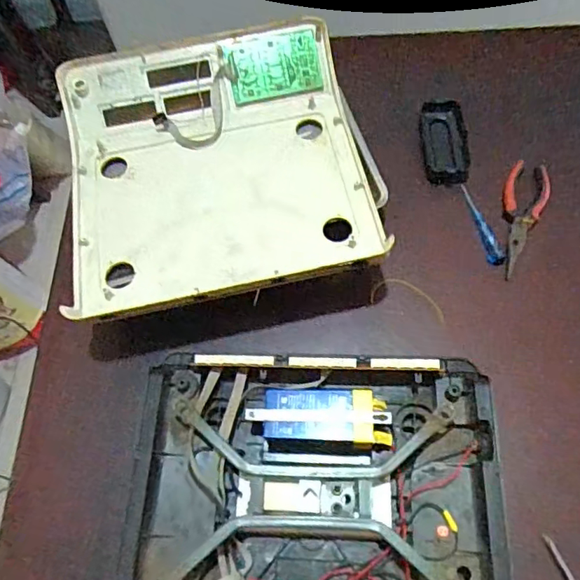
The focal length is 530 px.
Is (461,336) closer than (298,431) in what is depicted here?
No

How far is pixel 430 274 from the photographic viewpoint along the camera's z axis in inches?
23.90

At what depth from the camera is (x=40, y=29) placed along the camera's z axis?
1738 millimetres

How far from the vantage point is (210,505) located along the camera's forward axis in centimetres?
48.5

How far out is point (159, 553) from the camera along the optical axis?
466mm

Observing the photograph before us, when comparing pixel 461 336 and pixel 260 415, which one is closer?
pixel 260 415

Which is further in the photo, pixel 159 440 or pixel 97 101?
pixel 97 101

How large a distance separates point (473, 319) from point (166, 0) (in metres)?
1.15

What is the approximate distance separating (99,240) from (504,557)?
0.51m

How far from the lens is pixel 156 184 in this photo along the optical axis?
2.086 feet

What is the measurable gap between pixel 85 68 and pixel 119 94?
0.05 metres

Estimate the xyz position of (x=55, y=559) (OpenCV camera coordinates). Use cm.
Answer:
(-22.9, 26.3, 52.0)

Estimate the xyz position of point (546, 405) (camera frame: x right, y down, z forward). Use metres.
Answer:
(0.257, 0.116, 0.535)

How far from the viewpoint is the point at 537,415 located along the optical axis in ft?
1.74

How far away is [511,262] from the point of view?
0.60 m

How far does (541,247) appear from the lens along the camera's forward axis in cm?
60.4

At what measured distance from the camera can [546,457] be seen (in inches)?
20.16

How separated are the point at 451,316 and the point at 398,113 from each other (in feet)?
0.91

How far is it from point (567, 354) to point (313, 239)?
0.962 ft

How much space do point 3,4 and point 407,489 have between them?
1.88 metres

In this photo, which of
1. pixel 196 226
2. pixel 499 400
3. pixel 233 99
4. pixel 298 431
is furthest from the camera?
pixel 233 99

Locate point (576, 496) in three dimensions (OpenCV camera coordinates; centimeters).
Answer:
(26.8, 19.3, 49.7)

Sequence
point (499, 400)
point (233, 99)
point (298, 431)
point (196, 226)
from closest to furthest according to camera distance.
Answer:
point (298, 431) → point (499, 400) → point (196, 226) → point (233, 99)
